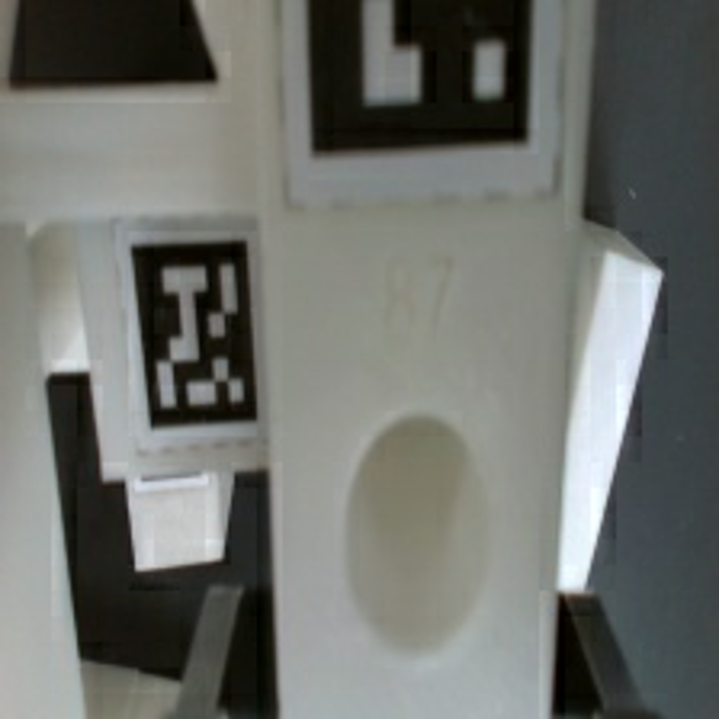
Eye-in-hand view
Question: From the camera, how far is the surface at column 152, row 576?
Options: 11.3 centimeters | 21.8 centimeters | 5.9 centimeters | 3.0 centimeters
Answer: 21.8 centimeters

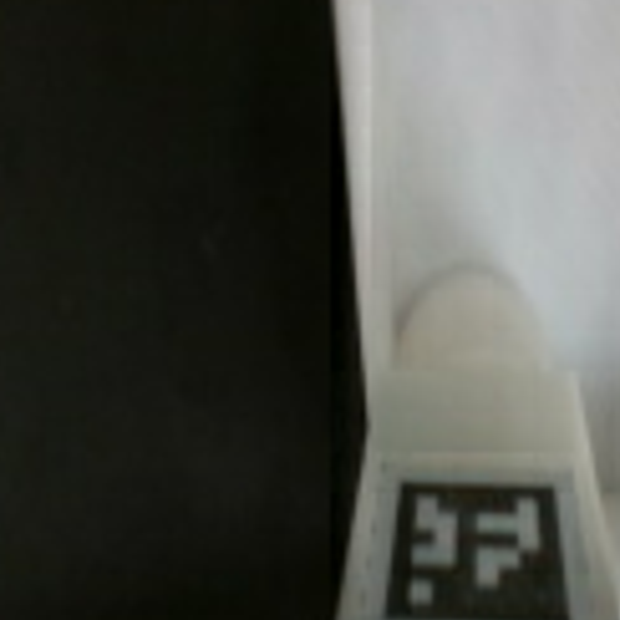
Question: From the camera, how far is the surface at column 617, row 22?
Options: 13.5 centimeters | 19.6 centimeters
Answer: 13.5 centimeters

